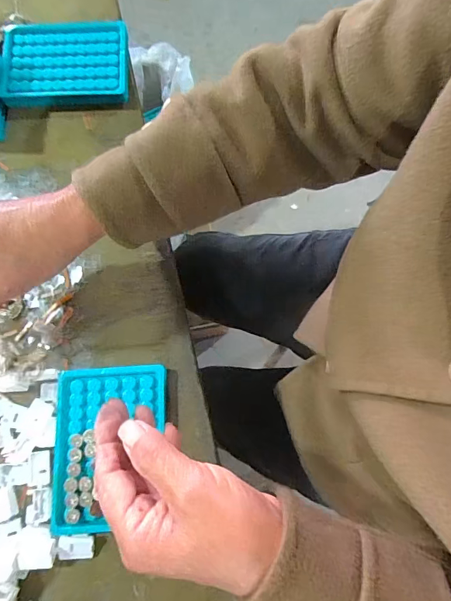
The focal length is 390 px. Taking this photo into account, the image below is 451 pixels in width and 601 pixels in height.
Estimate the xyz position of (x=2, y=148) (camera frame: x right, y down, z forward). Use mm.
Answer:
(-235, -162, 417)

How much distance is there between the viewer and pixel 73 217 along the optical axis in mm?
266

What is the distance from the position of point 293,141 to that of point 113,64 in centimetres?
26.5

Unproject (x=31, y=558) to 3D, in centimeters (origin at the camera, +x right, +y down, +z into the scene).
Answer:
(-15.3, 20.4, 31.7)

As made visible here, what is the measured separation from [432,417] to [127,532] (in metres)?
0.18

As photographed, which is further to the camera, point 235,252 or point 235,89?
point 235,252

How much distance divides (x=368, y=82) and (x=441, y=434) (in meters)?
0.21

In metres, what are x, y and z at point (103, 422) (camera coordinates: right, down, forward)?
(-0.076, 0.077, 0.249)

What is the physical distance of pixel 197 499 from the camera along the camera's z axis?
205 mm

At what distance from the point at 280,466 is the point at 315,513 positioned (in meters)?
0.31

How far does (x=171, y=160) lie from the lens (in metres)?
0.27

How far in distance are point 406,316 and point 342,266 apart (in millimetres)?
71

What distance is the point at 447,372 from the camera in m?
0.22

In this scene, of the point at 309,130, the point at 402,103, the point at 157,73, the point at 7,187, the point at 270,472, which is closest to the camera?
the point at 402,103

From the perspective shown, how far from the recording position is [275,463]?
53.5 centimetres

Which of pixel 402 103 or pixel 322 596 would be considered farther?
pixel 402 103

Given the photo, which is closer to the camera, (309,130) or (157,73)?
(309,130)

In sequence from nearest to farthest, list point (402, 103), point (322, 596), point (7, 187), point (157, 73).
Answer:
1. point (322, 596)
2. point (402, 103)
3. point (7, 187)
4. point (157, 73)

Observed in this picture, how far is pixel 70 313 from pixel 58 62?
0.28m

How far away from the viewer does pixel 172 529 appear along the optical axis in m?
0.21

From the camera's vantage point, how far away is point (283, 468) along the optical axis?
0.53 m

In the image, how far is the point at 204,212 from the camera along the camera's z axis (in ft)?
1.00

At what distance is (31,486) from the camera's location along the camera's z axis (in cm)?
33.5
